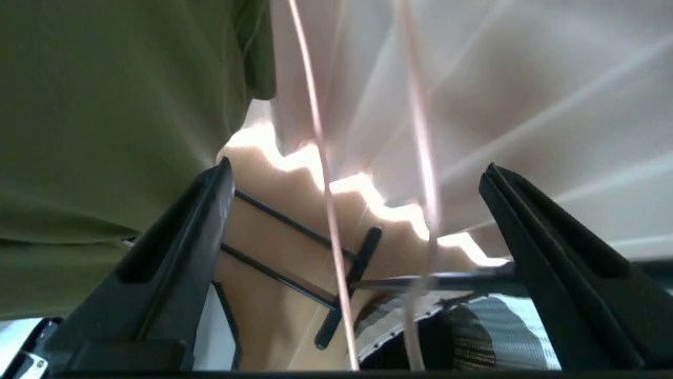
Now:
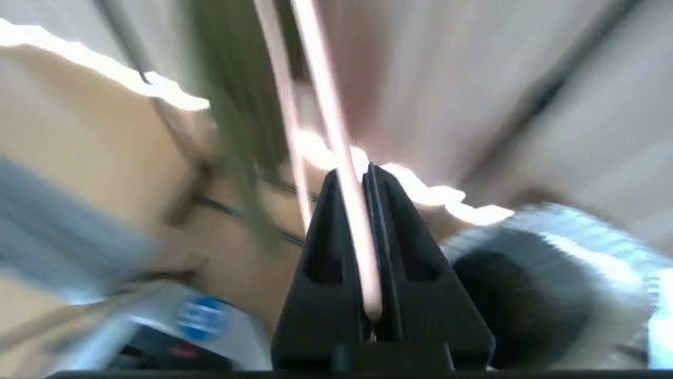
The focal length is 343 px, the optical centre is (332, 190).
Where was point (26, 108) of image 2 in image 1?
out of view
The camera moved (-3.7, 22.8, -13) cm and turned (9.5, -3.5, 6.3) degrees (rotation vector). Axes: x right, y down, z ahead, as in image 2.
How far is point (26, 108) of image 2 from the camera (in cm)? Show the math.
Same point in image 1: out of view, so can't triangulate
Estimated depth ≈ 121.3 cm
